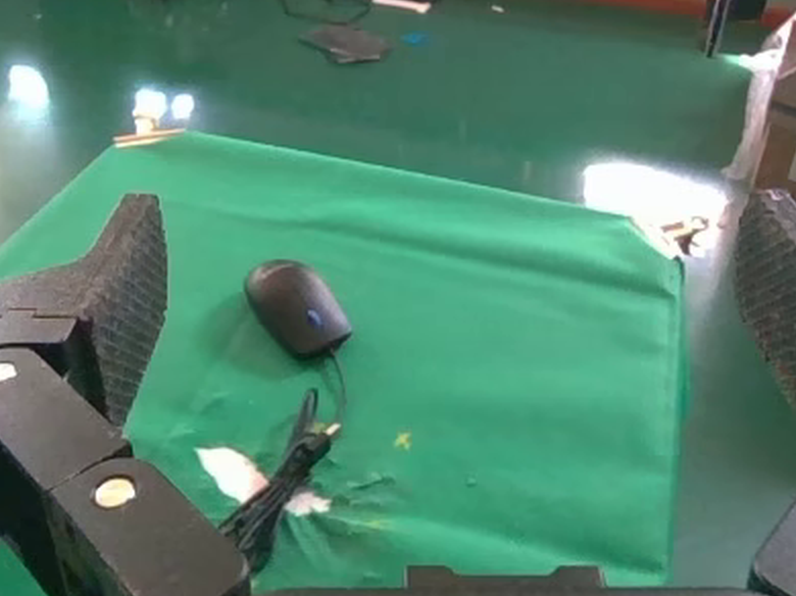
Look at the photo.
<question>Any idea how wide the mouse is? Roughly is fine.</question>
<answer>59 millimeters.</answer>
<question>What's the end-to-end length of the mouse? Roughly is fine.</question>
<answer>94 millimeters.</answer>
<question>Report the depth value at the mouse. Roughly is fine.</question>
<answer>695 millimeters.</answer>
